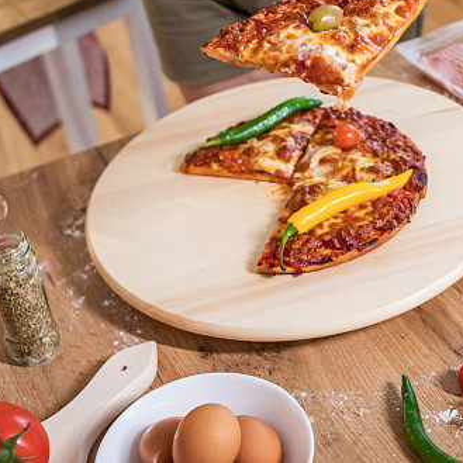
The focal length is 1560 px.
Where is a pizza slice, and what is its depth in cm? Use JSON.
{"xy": [321, 35], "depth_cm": 136.3}
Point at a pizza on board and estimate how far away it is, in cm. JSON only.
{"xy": [322, 179], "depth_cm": 136.4}
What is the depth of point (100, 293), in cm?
131.6
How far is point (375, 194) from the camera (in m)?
1.33
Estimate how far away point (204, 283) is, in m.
1.27
